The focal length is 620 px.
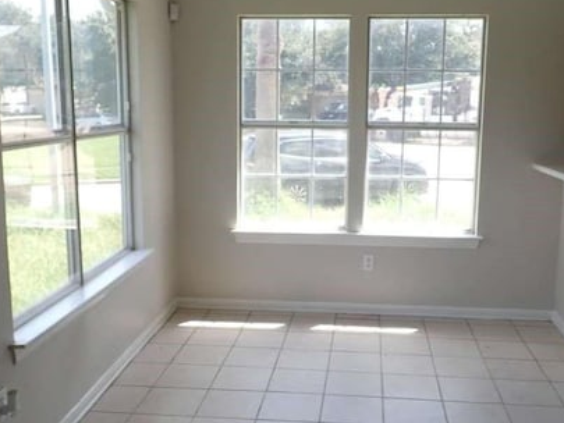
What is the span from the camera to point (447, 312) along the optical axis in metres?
4.26

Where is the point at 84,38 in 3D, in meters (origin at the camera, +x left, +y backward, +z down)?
(0.97, -3.07, -0.85)

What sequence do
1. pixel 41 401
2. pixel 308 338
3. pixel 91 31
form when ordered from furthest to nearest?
pixel 308 338 > pixel 91 31 > pixel 41 401

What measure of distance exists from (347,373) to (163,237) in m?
1.53

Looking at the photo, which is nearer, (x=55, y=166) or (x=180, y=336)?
(x=55, y=166)

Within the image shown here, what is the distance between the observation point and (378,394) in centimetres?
315

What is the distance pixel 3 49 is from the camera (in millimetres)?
2345

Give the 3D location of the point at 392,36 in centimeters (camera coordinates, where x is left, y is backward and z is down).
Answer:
(-72, -403, -115)

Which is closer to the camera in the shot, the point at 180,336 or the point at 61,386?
the point at 61,386

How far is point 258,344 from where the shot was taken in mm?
3792

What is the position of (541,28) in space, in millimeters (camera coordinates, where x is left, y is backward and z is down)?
(-1636, -3842, -1157)

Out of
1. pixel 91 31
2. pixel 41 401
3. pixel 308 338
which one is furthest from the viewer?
pixel 308 338

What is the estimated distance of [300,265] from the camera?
14.2ft

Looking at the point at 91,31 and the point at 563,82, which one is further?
the point at 563,82

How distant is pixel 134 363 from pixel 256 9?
2.34 m

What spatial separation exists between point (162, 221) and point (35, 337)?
1685 millimetres

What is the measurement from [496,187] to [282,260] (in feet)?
5.03

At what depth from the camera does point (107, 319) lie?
10.7 ft

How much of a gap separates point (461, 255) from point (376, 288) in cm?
62

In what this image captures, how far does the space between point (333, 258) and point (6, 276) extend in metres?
2.41

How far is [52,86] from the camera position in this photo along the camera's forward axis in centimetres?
276

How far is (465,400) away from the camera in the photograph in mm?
3079

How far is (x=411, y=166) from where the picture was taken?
4.16m
